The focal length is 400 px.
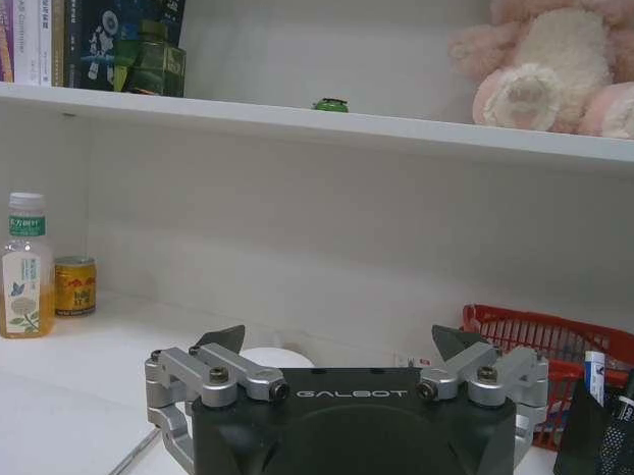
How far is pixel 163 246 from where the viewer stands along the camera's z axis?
75.3 cm

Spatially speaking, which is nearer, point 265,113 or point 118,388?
point 265,113

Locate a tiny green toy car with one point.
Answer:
(329, 105)

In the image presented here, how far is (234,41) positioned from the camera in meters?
0.667

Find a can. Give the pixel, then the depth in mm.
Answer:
(75, 286), 640 mm

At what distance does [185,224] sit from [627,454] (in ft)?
2.225

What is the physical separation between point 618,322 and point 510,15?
45.3 centimetres

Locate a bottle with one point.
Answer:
(23, 267)

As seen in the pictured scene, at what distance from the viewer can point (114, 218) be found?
77.3 cm

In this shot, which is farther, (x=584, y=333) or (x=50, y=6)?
(x=584, y=333)

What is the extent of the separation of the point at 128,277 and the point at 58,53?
1.342 feet

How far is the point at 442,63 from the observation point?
0.590 m

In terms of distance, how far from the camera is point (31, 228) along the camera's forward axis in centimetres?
55.6

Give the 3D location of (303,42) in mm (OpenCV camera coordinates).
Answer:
(-22, -312, 639)

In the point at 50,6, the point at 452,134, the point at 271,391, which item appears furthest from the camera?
the point at 50,6

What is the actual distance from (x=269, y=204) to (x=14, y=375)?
1.358 feet

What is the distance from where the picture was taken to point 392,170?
0.626m

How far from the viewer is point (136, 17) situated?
60.2 centimetres

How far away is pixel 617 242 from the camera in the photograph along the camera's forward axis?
561 mm

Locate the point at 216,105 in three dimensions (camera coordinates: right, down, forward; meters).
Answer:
(-0.108, -0.143, 0.432)
